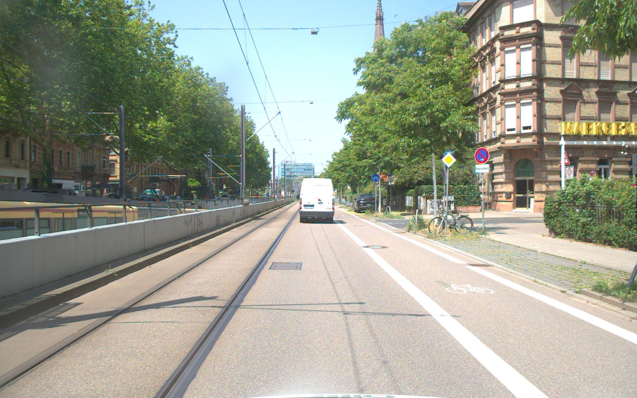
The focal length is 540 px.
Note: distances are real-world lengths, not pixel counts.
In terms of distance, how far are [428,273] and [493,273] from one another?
1.38 meters

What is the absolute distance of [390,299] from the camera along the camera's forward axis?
8081mm

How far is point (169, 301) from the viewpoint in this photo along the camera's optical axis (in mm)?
7844

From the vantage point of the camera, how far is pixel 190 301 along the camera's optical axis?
7808 mm

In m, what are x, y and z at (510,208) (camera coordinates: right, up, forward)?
(13.79, -0.92, 39.52)

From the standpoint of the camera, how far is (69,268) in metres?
9.15

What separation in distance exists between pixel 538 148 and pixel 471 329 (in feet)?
114

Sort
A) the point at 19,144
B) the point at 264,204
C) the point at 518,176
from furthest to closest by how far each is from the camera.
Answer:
the point at 19,144
the point at 264,204
the point at 518,176

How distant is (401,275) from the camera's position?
1059cm

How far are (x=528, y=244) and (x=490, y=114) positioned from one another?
1121 inches

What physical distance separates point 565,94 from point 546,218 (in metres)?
22.8

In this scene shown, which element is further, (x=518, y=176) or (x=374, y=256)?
(x=518, y=176)

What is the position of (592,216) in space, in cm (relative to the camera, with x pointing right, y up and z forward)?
(827, -59, 1647)

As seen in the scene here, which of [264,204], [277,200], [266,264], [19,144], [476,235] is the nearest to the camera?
[266,264]

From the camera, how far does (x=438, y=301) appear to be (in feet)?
26.2

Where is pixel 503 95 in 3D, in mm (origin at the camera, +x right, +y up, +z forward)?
(13019, 6938, 38780)

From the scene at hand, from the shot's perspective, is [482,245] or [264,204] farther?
[264,204]

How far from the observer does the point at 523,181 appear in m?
47.1

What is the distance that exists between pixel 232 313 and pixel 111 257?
5.20 m

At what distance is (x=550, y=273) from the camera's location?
10.8 meters

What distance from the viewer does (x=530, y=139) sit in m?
37.7

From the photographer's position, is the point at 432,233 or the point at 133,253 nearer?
the point at 133,253

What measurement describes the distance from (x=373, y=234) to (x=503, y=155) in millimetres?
21979
